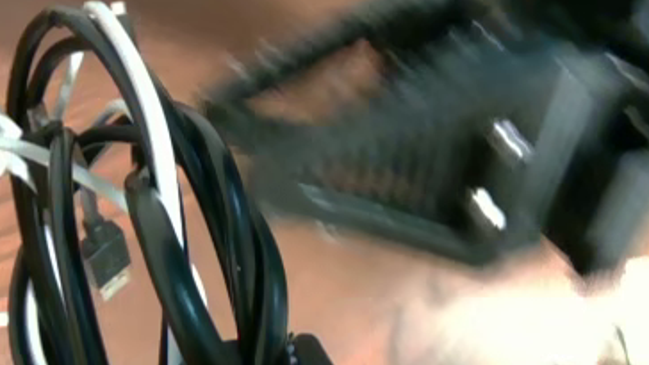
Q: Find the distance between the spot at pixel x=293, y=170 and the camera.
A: 5.3in or so.
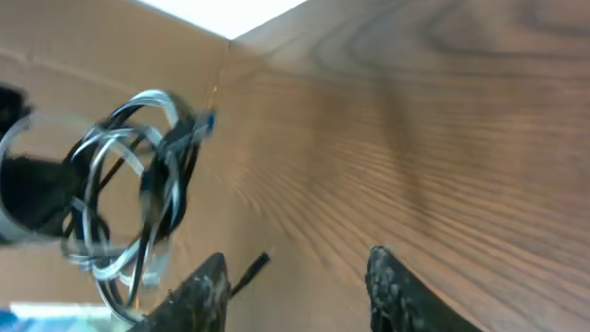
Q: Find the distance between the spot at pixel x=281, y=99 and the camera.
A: 21.1in or so.
